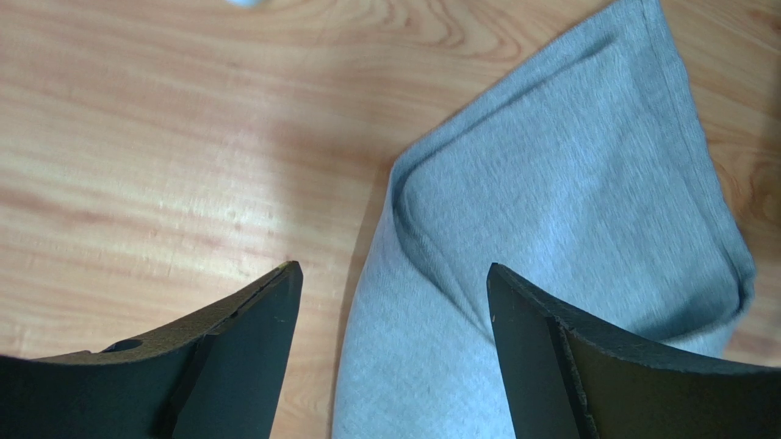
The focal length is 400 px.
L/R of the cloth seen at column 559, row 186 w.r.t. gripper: Right.
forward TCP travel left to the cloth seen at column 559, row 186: 7.2 centimetres.
